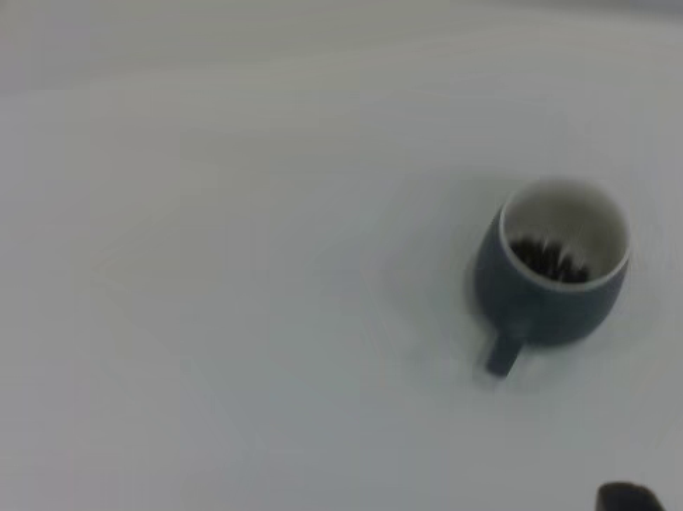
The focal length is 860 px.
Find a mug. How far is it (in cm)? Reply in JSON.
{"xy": [551, 266], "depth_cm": 52.3}
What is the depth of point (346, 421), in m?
0.488
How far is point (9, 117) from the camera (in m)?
0.536
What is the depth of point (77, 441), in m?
0.465
